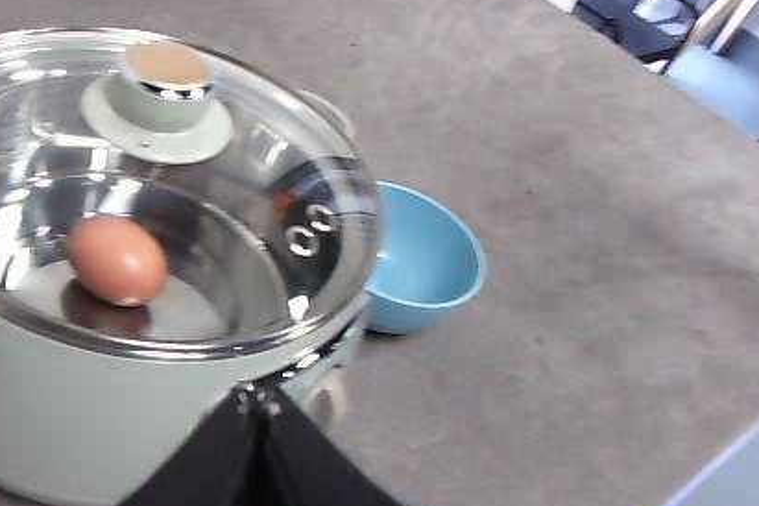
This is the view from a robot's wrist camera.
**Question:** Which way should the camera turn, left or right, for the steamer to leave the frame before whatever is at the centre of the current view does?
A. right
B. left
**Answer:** A

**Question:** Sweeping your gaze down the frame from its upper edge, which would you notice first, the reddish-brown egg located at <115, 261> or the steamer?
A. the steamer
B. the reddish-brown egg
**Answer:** B

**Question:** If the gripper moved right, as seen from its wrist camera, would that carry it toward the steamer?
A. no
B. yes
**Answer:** A

